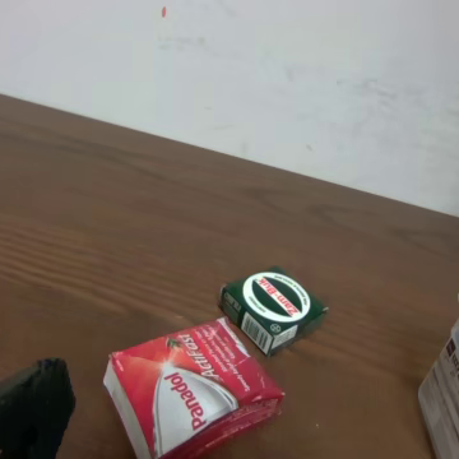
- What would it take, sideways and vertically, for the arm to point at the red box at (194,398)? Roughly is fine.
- 0.04m to the left, then 0.11m down
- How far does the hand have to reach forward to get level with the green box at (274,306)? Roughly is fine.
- 0.19m
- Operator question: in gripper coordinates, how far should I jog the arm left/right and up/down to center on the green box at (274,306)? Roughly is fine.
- 0.01m to the right, then 0.12m down
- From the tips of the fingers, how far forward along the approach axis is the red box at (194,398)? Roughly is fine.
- 0.09m
